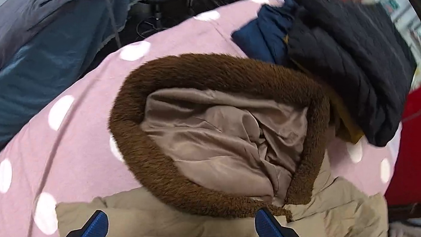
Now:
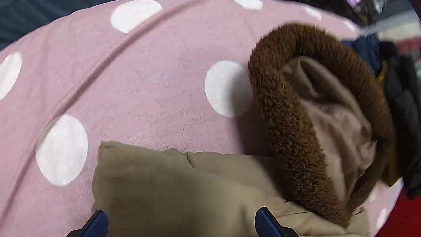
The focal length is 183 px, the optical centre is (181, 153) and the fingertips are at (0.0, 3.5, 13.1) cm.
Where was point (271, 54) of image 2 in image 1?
[117, 112]
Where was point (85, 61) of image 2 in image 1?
[42, 156]
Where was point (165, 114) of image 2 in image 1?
[91, 175]
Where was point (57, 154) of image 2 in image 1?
[44, 216]
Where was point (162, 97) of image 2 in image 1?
[87, 165]
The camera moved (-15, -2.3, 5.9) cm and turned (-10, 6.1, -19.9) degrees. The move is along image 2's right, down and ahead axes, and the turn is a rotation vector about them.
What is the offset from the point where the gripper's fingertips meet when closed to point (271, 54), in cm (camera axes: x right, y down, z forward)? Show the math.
In image 1: (117, 112)
Lens distortion: too large to triangulate
Depth ≈ 13.6 cm
Right of the camera ≈ 8.3 cm
Down from the camera ≈ -9.2 cm
Offset = (right, down, depth) - fingertips = (8.3, -9.2, 13.6) - (0.0, 3.5, 13.1) = (8.3, -12.7, 0.5) cm
Between the fingers? no
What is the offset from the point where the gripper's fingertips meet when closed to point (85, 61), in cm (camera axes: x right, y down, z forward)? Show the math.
In image 1: (42, 156)
Lens distortion: too large to triangulate
Depth ≈ 16.9 cm
Right of the camera ≈ -11.0 cm
Down from the camera ≈ -10.5 cm
Offset = (right, down, depth) - fingertips = (-11.0, -10.5, 16.9) - (0.0, 3.5, 13.1) = (-11.0, -14.0, 3.8) cm
Between the fingers? no
